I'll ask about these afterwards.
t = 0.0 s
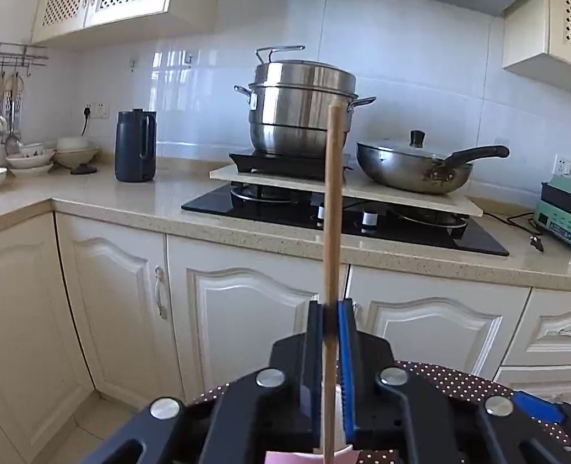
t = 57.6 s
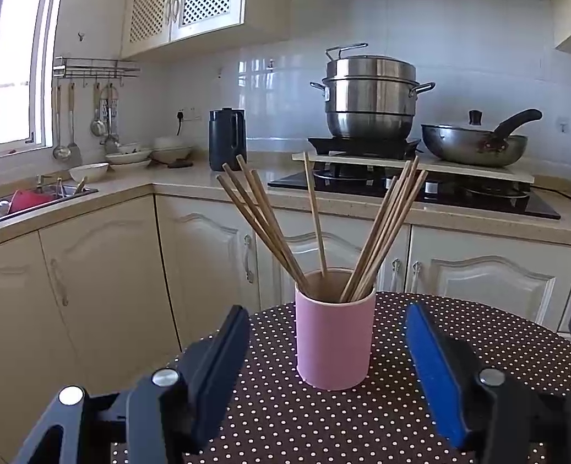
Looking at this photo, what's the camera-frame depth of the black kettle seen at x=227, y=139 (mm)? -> about 1189 millimeters
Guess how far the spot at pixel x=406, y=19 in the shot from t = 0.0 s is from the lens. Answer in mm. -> about 952 millimeters
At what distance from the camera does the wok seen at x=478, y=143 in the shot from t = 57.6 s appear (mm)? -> about 711 millimeters
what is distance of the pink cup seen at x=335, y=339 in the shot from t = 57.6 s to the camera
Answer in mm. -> about 308 millimeters
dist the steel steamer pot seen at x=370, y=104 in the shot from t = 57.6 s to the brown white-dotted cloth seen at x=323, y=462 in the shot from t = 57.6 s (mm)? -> about 851 millimeters
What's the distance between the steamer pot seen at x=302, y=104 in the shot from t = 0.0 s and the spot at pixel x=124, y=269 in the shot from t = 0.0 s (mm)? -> about 604 millimeters
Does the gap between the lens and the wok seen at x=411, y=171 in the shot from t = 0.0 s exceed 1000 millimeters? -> no
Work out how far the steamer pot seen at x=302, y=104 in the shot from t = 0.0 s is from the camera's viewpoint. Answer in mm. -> about 769 millimeters
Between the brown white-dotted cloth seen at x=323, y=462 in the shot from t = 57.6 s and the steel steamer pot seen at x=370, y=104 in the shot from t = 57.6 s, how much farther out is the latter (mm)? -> about 617 millimeters
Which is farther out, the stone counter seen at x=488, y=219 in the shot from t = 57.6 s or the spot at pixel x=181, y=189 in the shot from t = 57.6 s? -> the spot at pixel x=181, y=189 in the shot from t = 57.6 s
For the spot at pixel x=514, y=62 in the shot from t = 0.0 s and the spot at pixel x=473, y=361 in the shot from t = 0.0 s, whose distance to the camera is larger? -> the spot at pixel x=514, y=62 in the shot from t = 0.0 s
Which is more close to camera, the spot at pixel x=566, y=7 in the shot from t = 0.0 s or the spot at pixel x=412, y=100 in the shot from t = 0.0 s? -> the spot at pixel x=566, y=7 in the shot from t = 0.0 s
